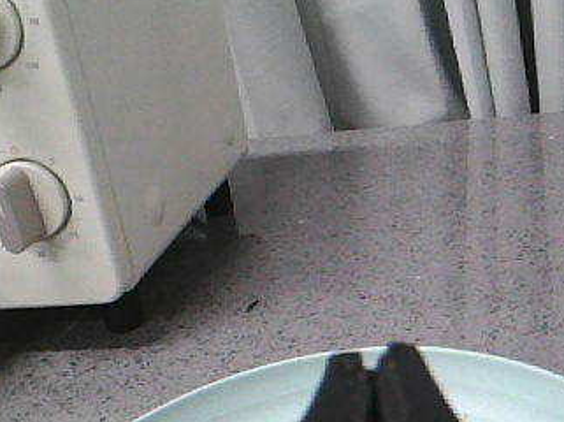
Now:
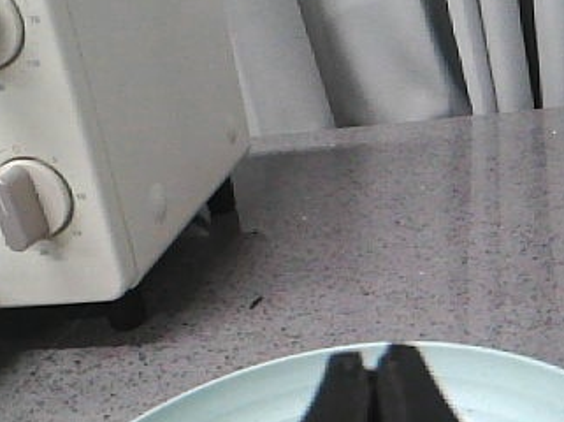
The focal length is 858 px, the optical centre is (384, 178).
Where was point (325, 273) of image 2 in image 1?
[322, 276]
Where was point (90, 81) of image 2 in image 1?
[89, 84]
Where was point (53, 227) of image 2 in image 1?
[50, 229]
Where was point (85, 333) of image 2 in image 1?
[81, 335]
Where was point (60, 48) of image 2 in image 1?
[59, 50]
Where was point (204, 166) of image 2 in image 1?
[202, 168]
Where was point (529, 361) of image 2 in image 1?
[526, 366]
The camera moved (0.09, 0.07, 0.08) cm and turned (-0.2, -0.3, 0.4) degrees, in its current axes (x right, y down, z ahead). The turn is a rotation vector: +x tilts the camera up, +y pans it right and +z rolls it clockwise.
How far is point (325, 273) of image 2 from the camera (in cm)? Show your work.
In image 1: (322, 276)
Lens distortion: small
With the camera's turn undone = (322, 276) rotated by (0.2, 0.3, -0.4) degrees = (327, 273)
Parallax in x = 327 - 325 = 2 px, too small to triangulate
Estimated depth ~ 44.4 cm
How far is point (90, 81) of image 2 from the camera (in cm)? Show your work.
In image 1: (89, 84)
Lens distortion: small
With the camera's turn undone = (89, 84) rotated by (0.2, 0.3, -0.4) degrees = (93, 83)
Parallax in x = 93 - 90 = 3 px, too small to triangulate
Estimated depth ~ 36.6 cm
